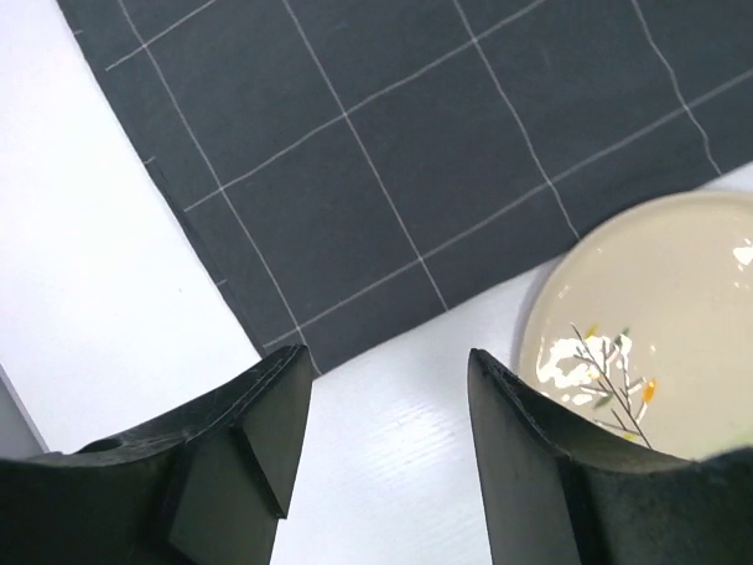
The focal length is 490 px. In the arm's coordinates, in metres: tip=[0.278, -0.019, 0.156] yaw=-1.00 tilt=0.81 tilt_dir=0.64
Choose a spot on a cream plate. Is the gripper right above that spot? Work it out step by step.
Cream plate: pixel (675, 294)
Spot straight below the gripper: (416, 309)
Offset right in the picture ≈ 0.150 m
Offset up in the picture ≈ 0.010 m
Picture right, in the arm's axes = (cos(yaw), sin(yaw)) = (cos(-1.00), sin(-1.00)) = (0.540, -0.841)
Picture up, in the arm's axes = (-sin(yaw), cos(yaw)) = (0.841, 0.540)
Move = offset right × picture right + offset up × picture up = 0.150 × (0.540, -0.841) + 0.010 × (0.841, 0.540) = (0.089, -0.121) m
New position = tip + move = (0.278, -0.019) + (0.089, -0.121) = (0.367, -0.140) m
Distance to move = √(0.089² + (-0.121)²) = 0.150 m
Lined up (within 0.02 m)? 0.150 ≥ 0.02, so no
